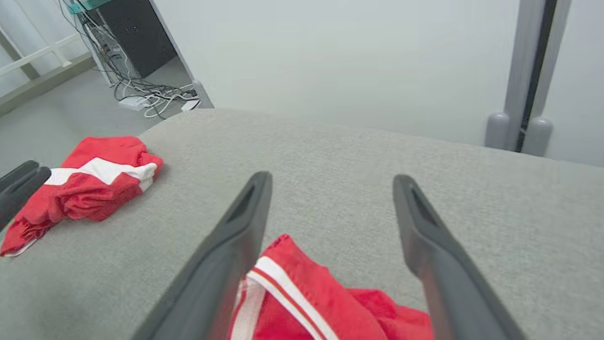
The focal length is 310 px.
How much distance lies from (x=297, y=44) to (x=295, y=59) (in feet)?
0.138

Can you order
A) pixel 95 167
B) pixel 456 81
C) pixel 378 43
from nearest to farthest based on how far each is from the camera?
pixel 95 167, pixel 456 81, pixel 378 43

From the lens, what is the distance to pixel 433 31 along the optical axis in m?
0.522

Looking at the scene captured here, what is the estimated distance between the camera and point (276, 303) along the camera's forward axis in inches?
8.40

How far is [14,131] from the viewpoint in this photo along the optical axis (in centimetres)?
207.9

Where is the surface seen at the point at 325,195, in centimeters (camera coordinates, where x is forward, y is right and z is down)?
(33.4, 2.6, 2.8)

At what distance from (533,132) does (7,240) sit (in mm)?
847

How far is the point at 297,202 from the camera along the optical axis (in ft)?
1.106

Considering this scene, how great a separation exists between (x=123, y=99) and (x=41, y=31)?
1177 millimetres

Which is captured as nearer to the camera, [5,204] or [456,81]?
[5,204]

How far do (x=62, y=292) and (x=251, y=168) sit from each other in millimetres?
239

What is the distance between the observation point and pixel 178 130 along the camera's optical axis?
570 mm

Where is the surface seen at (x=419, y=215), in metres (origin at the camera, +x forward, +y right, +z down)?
(0.083, 0.033, 0.013)

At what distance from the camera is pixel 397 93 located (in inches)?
25.74

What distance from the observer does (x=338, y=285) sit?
205 mm

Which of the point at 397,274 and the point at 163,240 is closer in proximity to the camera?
the point at 397,274

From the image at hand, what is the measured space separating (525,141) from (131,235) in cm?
65.8

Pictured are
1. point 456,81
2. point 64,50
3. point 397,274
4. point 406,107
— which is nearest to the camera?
point 397,274

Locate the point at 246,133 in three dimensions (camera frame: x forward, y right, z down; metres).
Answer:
(0.497, -0.087, -0.058)

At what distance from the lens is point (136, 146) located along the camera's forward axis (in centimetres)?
47.8

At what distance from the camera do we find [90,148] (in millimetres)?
508

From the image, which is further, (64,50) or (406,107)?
(64,50)

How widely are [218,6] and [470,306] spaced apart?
0.908 metres
